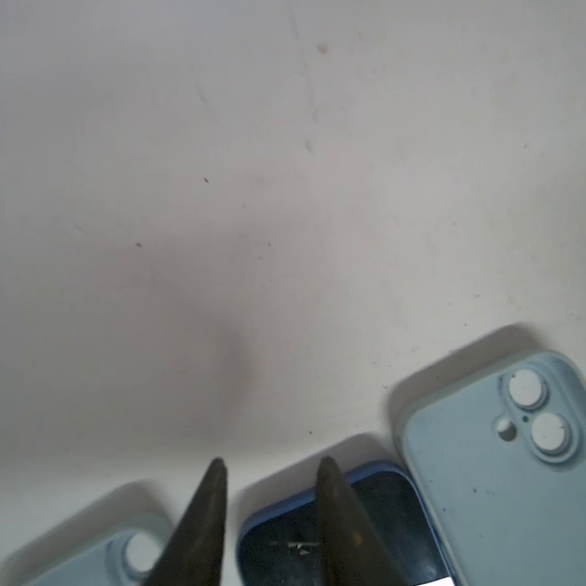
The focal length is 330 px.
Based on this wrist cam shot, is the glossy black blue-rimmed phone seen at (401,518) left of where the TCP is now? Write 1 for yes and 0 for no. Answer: 0
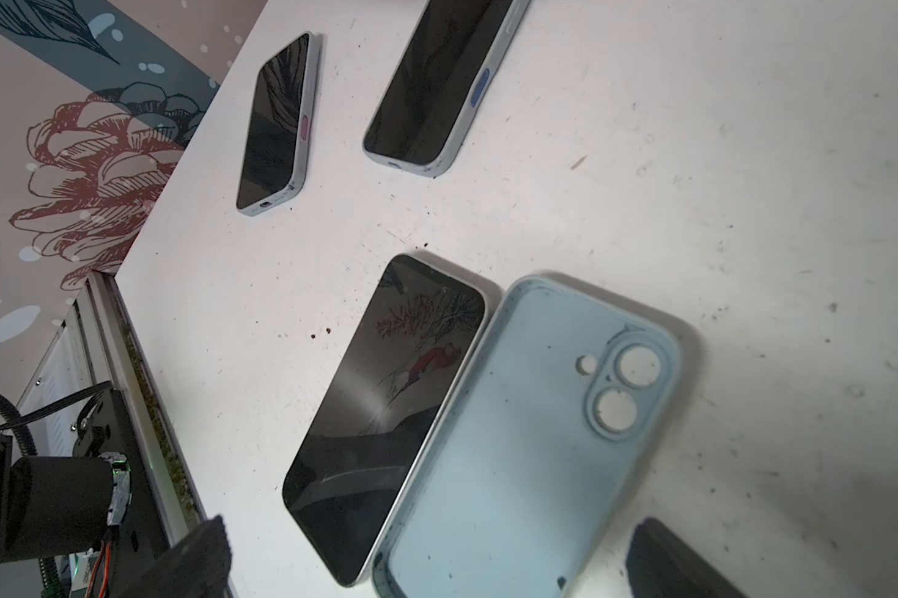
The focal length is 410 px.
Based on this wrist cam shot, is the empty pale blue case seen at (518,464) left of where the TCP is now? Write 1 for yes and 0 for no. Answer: 0
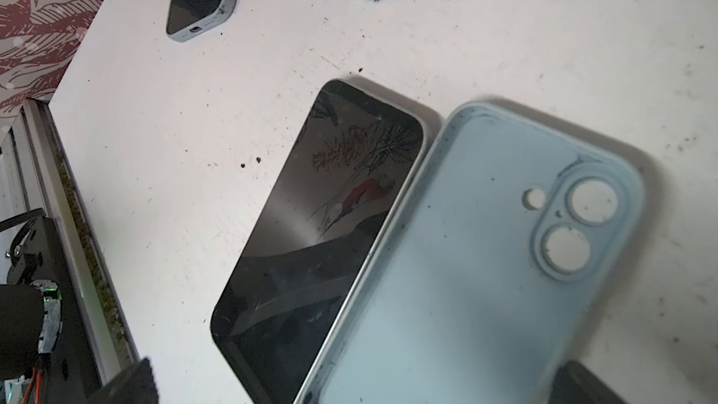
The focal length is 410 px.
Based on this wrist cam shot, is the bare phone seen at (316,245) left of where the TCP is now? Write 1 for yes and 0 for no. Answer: 1
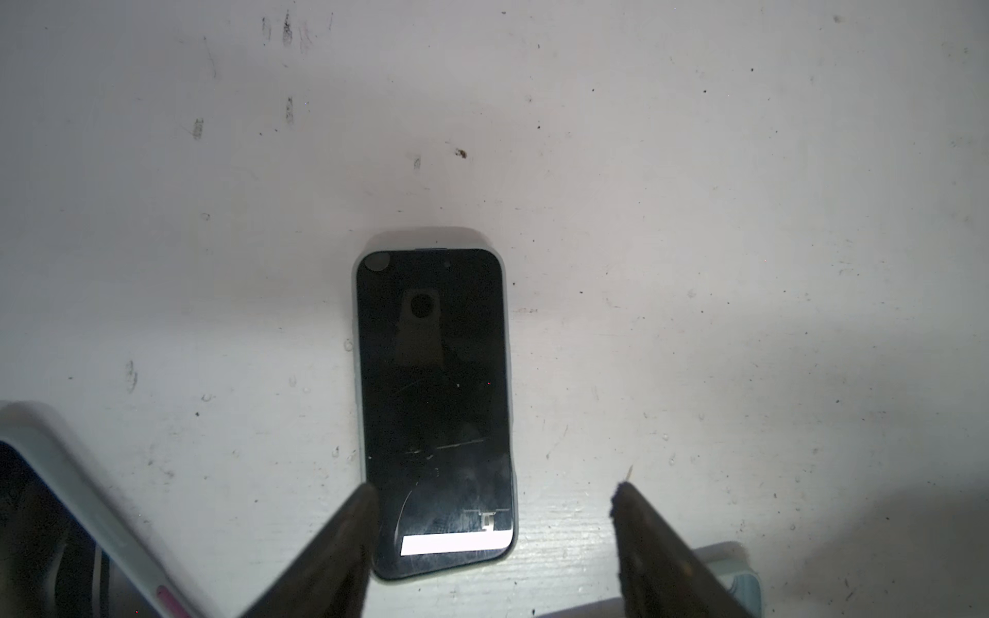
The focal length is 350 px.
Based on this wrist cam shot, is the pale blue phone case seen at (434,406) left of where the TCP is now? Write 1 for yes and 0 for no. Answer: 1
